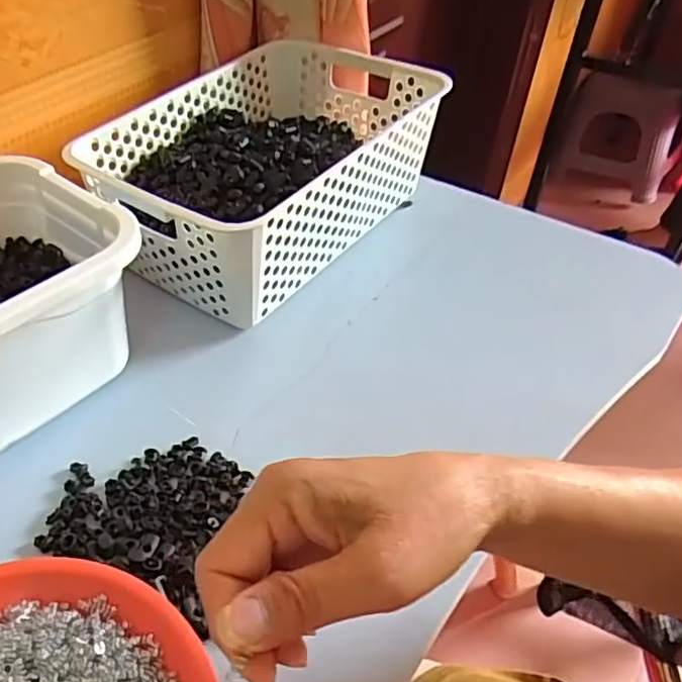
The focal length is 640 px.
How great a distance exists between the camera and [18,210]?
48.4 cm

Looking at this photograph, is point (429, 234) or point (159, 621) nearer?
point (159, 621)

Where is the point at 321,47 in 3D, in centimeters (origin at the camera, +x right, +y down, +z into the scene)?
(-2.3, -28.5, 62.9)

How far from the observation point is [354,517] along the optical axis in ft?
0.77

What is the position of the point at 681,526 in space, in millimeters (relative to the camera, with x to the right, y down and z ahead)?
(148, 83, 309)

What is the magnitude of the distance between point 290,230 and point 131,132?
18.7 centimetres

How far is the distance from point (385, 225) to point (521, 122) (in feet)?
3.80

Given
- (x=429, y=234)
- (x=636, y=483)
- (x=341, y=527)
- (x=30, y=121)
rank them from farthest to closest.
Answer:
(x=429, y=234) → (x=30, y=121) → (x=636, y=483) → (x=341, y=527)

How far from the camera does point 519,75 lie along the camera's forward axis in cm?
151.5

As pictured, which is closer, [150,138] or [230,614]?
[230,614]

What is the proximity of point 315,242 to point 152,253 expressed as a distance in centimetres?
13.4

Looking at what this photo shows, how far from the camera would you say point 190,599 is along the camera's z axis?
0.34 metres

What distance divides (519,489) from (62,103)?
487 millimetres

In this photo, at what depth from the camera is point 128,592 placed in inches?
12.79

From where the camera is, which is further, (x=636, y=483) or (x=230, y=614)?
(x=636, y=483)

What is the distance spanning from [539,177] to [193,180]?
146.9cm

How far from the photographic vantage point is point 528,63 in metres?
1.50

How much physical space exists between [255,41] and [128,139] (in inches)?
7.49

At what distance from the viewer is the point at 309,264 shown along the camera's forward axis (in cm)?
53.8

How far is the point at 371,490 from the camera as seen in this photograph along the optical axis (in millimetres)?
237

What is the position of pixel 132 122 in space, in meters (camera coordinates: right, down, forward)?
(-0.183, -0.191, 0.536)

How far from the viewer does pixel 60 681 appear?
28.7cm

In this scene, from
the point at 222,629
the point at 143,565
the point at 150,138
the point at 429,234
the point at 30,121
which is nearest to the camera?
the point at 222,629
